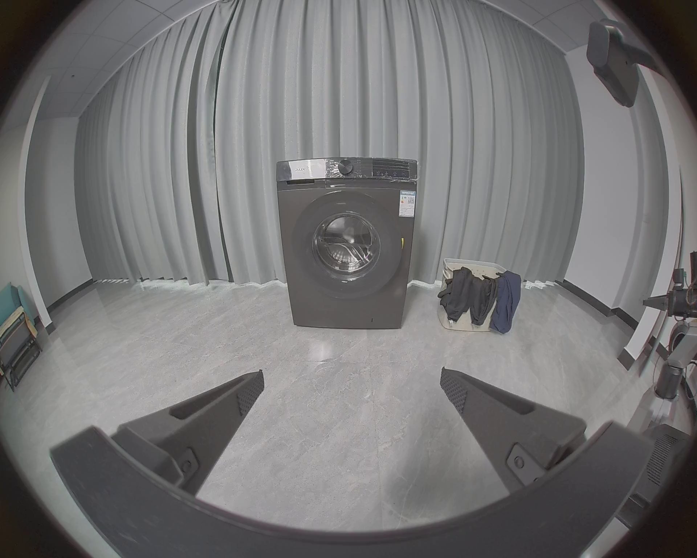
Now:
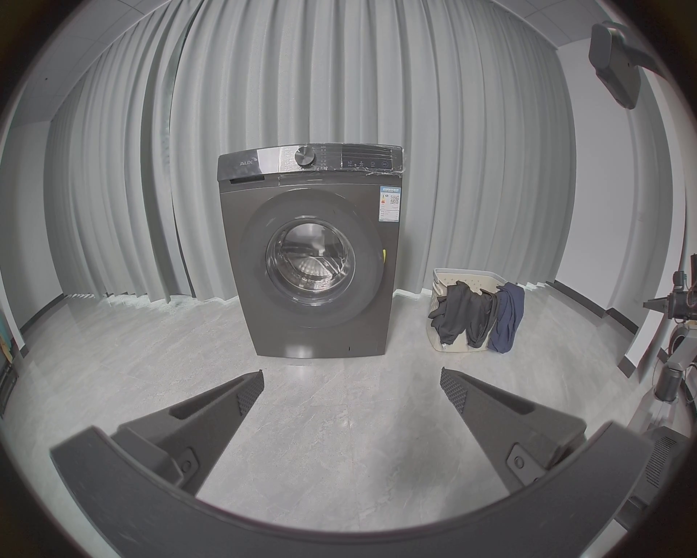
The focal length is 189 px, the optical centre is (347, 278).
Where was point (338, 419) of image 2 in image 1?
[362, 372]
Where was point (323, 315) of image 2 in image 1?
[352, 291]
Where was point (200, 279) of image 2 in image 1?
[238, 266]
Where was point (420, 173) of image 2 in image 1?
[435, 177]
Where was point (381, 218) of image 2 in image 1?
[401, 214]
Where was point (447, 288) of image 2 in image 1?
[453, 272]
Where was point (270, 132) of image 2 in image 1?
[307, 139]
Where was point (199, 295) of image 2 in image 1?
[236, 279]
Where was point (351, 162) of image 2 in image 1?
[379, 172]
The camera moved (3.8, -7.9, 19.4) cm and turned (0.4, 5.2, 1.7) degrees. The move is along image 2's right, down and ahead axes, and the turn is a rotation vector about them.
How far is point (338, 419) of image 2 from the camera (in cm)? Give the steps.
In image 1: (362, 372)
Lens distortion: too large to triangulate
Depth: about 55.7 cm
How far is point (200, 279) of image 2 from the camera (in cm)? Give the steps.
In image 1: (238, 266)
Lens distortion: too large to triangulate
Depth: about 117.0 cm
